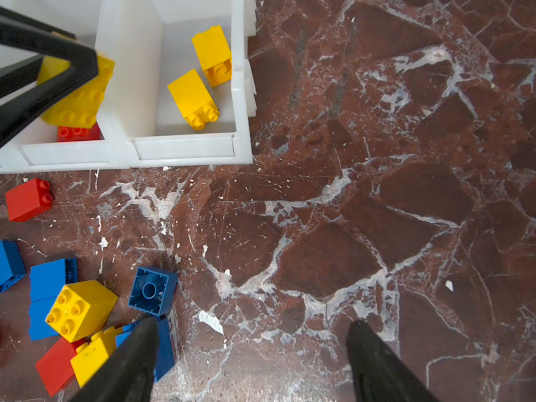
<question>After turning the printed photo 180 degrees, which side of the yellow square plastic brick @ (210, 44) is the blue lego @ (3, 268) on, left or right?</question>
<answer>right</answer>
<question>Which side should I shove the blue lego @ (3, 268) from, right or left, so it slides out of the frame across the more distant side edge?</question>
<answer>left</answer>
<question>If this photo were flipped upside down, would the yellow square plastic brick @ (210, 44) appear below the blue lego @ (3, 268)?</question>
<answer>yes</answer>
